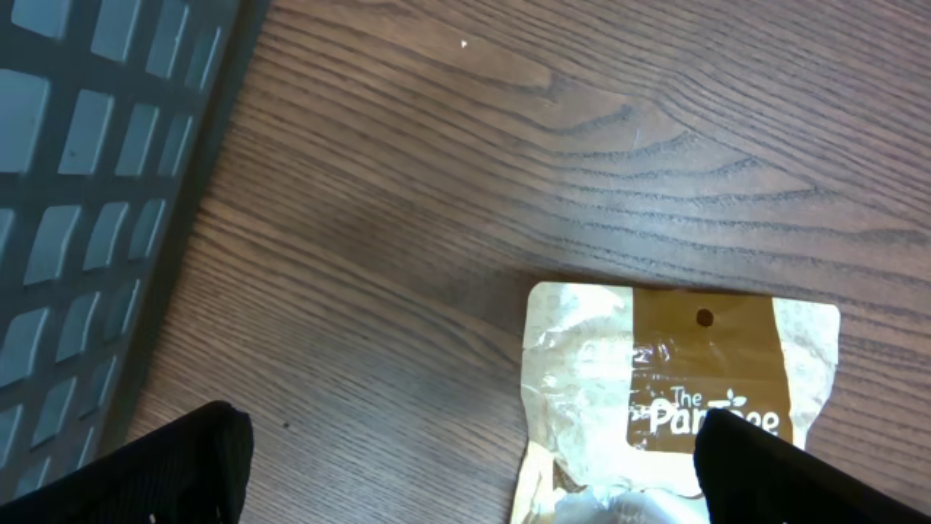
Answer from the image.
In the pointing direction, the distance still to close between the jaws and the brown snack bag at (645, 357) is 84 millimetres.
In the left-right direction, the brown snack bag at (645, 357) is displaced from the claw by 73 millimetres right.
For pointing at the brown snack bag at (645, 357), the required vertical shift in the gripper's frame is down.
